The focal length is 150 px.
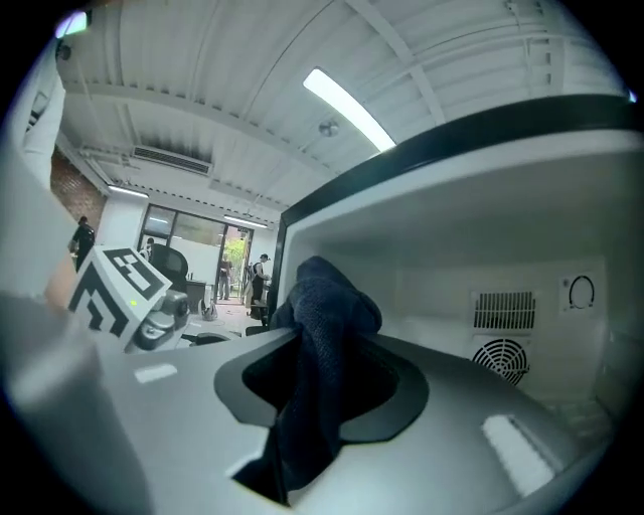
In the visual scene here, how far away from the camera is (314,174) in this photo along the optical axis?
2.330m

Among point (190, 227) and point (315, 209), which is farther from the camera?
point (190, 227)

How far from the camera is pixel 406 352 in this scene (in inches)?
2.40

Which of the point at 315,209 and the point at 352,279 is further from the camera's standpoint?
the point at 352,279

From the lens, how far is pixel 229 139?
5.624ft

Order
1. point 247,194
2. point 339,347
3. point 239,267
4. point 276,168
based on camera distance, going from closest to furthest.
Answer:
point 339,347 → point 276,168 → point 247,194 → point 239,267

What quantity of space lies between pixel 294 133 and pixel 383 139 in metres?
1.178

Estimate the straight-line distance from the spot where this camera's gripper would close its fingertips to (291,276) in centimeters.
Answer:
4.8

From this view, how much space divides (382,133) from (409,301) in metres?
1.606

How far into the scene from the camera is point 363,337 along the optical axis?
0.081 metres

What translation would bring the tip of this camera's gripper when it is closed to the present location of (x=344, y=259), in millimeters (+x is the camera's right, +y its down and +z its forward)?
(29, -48, 55)

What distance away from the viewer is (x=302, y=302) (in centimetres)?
9.7

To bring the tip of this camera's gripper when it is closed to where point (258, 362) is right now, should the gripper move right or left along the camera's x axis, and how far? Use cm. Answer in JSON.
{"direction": "left", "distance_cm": 2.2}

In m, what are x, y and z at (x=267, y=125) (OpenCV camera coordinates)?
(-0.736, -1.659, 1.531)

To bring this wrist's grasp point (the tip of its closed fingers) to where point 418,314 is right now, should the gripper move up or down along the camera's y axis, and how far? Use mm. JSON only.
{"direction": "down", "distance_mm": 43}

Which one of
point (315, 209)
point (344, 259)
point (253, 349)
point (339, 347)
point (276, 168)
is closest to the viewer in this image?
point (253, 349)

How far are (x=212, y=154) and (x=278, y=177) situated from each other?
1.274 m

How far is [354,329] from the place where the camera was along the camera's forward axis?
92mm

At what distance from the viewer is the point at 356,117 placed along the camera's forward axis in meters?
1.039

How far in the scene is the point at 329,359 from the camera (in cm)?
7.7

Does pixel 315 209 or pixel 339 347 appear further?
pixel 315 209

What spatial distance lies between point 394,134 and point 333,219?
7.213 ft

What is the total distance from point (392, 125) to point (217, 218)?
15.075 feet

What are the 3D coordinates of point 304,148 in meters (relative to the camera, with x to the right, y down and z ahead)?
(-0.296, -1.561, 1.961)

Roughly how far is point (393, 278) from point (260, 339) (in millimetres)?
214

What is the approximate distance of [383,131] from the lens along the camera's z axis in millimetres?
1142

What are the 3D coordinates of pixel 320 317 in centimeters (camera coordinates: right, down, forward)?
(-0.2, 3.8, 8.8)
